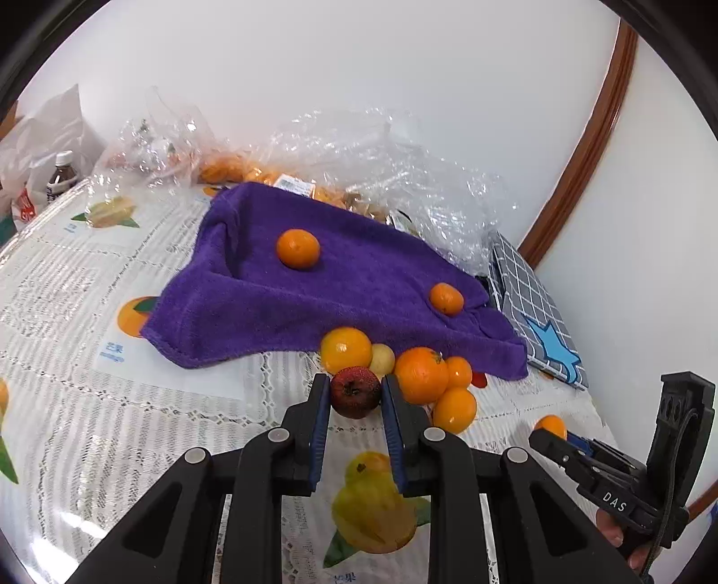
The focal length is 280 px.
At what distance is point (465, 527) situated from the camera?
4.2 centimetres

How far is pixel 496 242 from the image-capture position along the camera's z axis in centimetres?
48.8

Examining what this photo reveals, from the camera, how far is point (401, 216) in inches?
16.22

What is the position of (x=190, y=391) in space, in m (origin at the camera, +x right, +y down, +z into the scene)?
(-0.090, 0.043, 0.127)

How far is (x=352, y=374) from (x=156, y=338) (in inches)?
4.24

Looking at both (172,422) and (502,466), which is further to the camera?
(172,422)

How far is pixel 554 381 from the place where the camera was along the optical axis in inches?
13.48

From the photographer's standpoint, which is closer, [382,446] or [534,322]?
[382,446]

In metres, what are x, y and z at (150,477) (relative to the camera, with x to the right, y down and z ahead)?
(-0.093, 0.075, 0.082)

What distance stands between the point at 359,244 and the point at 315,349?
0.208 metres

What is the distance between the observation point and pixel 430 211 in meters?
0.426

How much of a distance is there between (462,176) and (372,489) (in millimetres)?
397

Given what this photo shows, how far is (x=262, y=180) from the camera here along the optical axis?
36.4 cm

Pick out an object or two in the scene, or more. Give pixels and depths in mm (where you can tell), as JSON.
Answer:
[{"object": "small dark-red fruit", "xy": [355, 392], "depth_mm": 114}, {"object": "clear plastic bags", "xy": [359, 148]}, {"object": "purple towel", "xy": [359, 288], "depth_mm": 278}, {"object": "pale yellowish fruit", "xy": [383, 358], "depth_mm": 191}, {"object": "dark bottle", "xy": [61, 178]}]

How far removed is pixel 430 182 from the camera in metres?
0.409

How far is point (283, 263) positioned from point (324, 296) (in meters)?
0.052

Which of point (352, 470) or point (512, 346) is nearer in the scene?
point (352, 470)

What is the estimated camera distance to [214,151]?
0.307 metres
